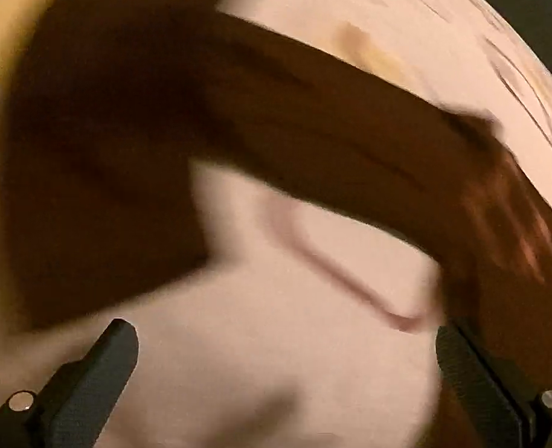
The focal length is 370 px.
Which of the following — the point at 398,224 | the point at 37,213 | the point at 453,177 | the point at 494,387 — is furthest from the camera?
the point at 453,177

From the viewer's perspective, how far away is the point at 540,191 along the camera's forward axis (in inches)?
14.37

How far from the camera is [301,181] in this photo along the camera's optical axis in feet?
0.566

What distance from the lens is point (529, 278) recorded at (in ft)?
0.809

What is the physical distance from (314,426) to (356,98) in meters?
0.185

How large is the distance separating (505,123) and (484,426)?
45.3cm

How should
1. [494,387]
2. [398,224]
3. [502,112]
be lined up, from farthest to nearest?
1. [502,112]
2. [398,224]
3. [494,387]

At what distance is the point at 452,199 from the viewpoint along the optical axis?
8.93 inches

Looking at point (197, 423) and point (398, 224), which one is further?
point (398, 224)

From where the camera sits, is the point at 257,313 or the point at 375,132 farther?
the point at 375,132

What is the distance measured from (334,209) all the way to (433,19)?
1.520 feet

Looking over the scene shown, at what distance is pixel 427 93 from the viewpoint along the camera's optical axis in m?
0.304

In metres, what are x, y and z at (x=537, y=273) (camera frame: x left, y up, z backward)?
(-0.226, -0.043, -0.261)

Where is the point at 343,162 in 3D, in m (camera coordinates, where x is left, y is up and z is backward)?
(-0.035, 0.032, -0.189)

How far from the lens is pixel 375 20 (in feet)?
1.086

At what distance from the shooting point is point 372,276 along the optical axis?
0.563 feet

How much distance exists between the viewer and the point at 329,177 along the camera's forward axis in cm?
18.1

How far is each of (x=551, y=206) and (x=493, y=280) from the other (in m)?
0.252

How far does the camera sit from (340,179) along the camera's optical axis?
0.184 meters

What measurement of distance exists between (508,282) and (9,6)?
1.183ft

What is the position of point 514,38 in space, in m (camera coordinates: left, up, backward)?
(-0.857, 0.668, -1.006)

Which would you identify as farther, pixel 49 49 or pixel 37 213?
pixel 49 49

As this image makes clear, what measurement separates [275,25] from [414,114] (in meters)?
0.120
